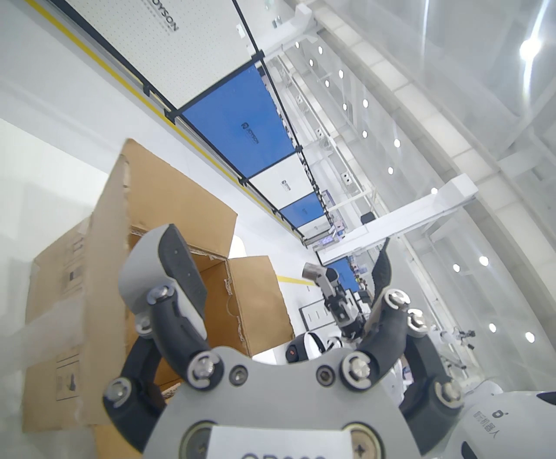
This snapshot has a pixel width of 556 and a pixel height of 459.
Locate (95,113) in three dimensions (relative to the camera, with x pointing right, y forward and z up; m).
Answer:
(-1.288, 1.327, 0.793)

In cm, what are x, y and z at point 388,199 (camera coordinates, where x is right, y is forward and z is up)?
(352.7, 697.6, 100.5)

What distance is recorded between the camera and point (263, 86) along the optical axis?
7.383 feet

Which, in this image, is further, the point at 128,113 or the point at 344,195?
the point at 344,195

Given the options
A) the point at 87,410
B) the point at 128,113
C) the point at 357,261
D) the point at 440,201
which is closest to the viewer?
the point at 87,410

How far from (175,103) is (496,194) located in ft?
23.819

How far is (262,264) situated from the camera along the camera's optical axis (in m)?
0.561

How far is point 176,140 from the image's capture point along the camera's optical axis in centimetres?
215.1

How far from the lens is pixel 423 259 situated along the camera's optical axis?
6.790 metres

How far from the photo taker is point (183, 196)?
0.396 meters

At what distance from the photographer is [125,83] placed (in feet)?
5.669

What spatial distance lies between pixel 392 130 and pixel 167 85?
21.992 feet

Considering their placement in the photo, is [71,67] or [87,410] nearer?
[87,410]

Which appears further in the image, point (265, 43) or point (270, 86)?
point (265, 43)

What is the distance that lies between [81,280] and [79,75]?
194.8 centimetres

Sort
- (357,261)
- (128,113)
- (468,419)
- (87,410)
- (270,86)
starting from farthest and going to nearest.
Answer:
1. (357,261)
2. (270,86)
3. (128,113)
4. (468,419)
5. (87,410)

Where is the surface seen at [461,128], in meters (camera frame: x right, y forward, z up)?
(4.658, 5.174, 2.667)

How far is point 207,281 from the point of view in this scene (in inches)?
20.33

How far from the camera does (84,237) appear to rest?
0.247m

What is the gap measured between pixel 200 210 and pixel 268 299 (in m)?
0.268

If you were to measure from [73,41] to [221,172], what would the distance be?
6.003ft

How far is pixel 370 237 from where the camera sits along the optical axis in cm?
639.5

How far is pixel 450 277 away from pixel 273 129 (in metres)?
7.111
